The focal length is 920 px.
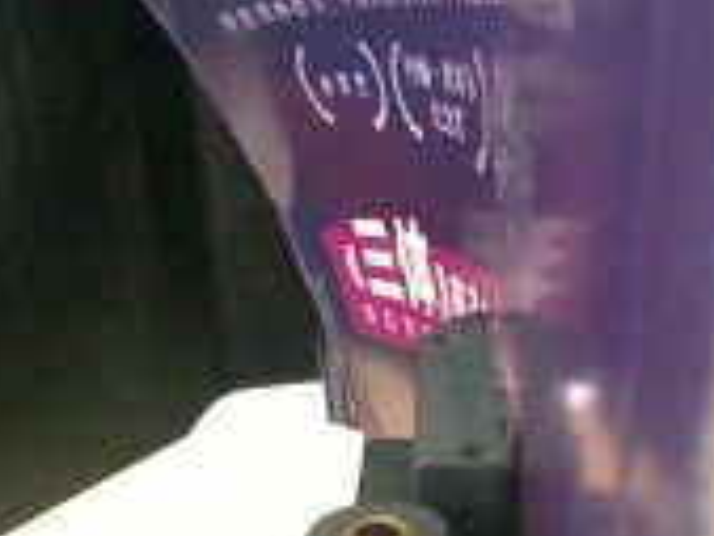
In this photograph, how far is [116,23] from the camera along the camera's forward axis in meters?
1.47

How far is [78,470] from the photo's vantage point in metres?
1.49

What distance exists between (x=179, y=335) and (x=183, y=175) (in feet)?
0.90

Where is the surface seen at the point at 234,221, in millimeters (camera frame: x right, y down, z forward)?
(-213, -80, 1691)

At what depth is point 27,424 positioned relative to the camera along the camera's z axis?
1.42 m

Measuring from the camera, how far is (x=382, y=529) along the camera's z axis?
78mm

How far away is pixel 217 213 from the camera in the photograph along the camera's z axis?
5.460 ft

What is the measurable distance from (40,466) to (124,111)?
1.851ft

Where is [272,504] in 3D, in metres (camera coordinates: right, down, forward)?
(-0.055, 0.159, 0.614)

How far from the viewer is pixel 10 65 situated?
1.35 m

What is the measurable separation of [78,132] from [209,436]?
2.764 feet

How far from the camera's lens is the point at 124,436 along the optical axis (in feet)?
5.10

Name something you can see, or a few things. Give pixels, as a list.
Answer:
- purple cover [492, 99]

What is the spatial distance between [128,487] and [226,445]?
7.9cm

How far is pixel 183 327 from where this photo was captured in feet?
5.34
